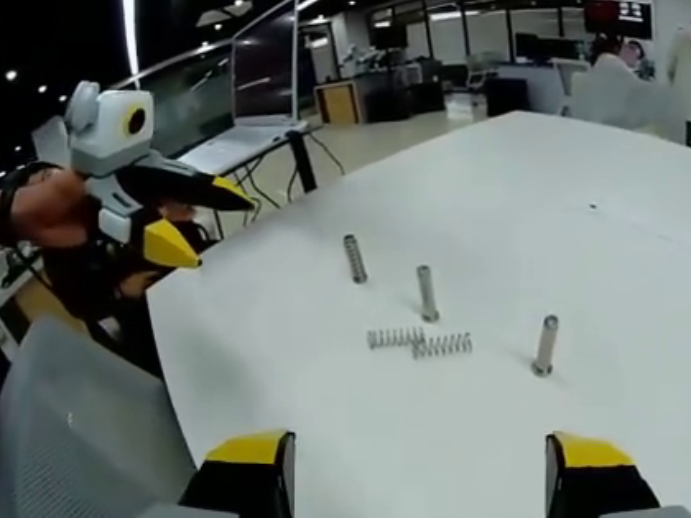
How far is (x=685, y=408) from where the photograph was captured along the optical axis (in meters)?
0.15

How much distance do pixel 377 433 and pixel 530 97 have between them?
15.201ft

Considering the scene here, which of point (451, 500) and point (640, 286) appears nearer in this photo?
point (451, 500)

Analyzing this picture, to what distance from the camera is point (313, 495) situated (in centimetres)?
20.5

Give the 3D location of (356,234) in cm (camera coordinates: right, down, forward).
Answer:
(1.5, -3.6, 50.5)

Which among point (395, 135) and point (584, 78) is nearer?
point (584, 78)

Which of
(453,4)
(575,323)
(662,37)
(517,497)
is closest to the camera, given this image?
(517,497)

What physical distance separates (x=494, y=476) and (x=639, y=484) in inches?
6.42

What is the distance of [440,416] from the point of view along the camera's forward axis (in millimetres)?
232

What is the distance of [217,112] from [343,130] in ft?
7.64

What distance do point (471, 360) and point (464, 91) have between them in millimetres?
5327

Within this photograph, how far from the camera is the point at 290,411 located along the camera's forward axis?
0.27 m

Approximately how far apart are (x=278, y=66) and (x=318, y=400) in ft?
1.82

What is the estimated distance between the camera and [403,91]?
4689 mm

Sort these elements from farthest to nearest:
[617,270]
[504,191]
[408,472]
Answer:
[504,191] → [617,270] → [408,472]

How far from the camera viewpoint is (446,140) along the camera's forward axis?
32.30 inches

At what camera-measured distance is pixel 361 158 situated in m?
3.50

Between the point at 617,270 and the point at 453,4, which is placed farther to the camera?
the point at 453,4

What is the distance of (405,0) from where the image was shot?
15.691 ft

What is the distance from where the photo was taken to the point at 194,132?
17.557ft

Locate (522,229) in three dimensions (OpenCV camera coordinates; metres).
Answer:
(0.227, -0.042, 0.410)

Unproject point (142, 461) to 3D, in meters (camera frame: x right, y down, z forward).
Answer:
(-0.200, 0.176, 0.243)

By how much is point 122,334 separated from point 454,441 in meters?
1.07
